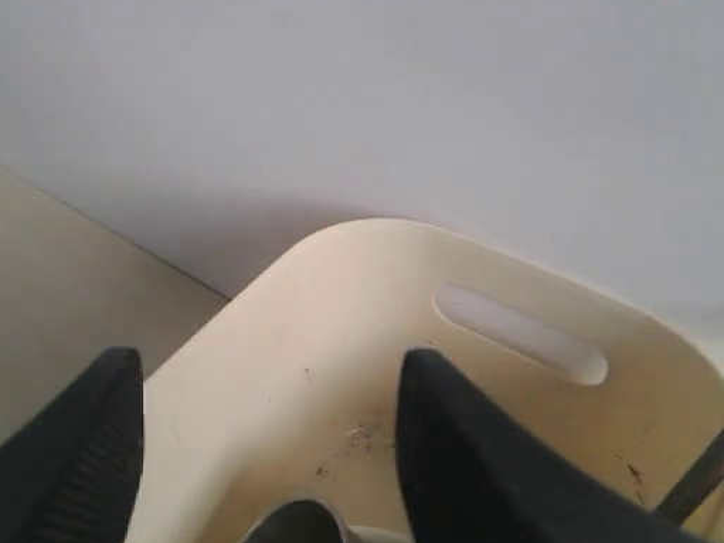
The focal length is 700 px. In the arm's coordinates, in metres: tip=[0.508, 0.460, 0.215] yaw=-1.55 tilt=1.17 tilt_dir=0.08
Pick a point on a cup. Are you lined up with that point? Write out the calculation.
Cup: pixel (292, 538)
Spot straight below the gripper: below the picture
Offset right in the picture ≈ -0.013 m
Offset up in the picture ≈ 0.044 m
Picture right, in the arm's axes = (cos(yaw), sin(yaw)) = (cos(-1.55), sin(-1.55)) = (0.021, -1.000)
Picture up, in the arm's axes = (-sin(yaw), cos(yaw)) = (1.000, 0.021)
Move = offset right × picture right + offset up × picture up = -0.013 × (0.021, -1.000) + 0.044 × (1.000, 0.021) = (0.044, 0.014) m
New position = tip + move = (0.508, 0.460) + (0.044, 0.014) = (0.552, 0.474) m
Distance to move = √(0.044² + 0.014²) = 0.046 m
Lined up (within 0.02 m)? 0.046 ≥ 0.02, so no
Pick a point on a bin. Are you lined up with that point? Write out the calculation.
Bin: pixel (313, 360)
Spot straight below the gripper: below the picture
Offset right in the picture ≈ -0.001 m
Offset up in the picture ≈ 0.132 m
Picture right, in the arm's axes = (cos(yaw), sin(yaw)) = (cos(-1.55), sin(-1.55)) = (0.021, -1.000)
Picture up, in the arm's axes = (-sin(yaw), cos(yaw)) = (1.000, 0.021)
Move = offset right × picture right + offset up × picture up = -0.001 × (0.021, -1.000) + 0.132 × (1.000, 0.021) = (0.132, 0.004) m
New position = tip + move = (0.508, 0.460) + (0.132, 0.004) = (0.640, 0.464) m
Distance to move = √(0.132² + 0.004²) = 0.132 m
Lined up (within 0.02 m)? 0.132 ≥ 0.02, so no
